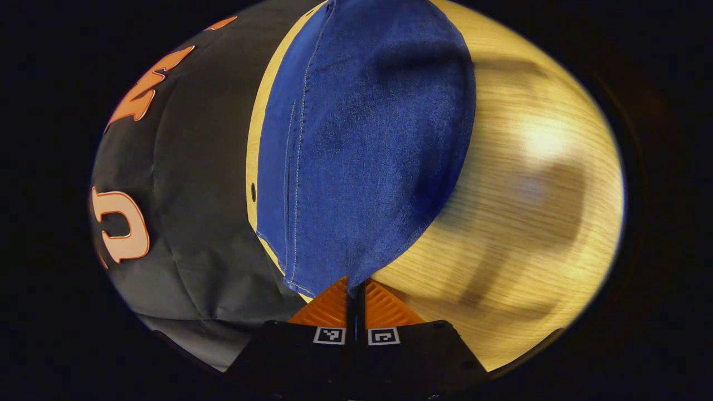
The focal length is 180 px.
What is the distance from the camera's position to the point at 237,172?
0.508 metres

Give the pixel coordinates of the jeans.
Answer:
[362, 150]

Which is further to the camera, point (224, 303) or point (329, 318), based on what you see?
point (224, 303)

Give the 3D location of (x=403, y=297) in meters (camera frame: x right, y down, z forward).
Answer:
(0.036, 0.081, 0.114)

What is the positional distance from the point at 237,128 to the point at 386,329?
666 mm

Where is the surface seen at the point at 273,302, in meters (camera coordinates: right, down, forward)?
(-0.280, 0.383, 0.471)

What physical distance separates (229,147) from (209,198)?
20.4cm

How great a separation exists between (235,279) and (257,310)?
0.484 feet

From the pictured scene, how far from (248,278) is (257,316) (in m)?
0.162

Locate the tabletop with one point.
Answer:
[529, 233]

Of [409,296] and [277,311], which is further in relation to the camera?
[277,311]

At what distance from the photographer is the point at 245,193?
555 millimetres

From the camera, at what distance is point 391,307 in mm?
89

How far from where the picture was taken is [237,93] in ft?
1.267

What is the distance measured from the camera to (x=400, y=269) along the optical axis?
0.372ft

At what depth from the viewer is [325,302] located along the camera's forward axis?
3.80 inches

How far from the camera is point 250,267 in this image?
0.539 meters

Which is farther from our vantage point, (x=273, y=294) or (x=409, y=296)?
(x=273, y=294)

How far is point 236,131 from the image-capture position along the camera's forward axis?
0.453 m
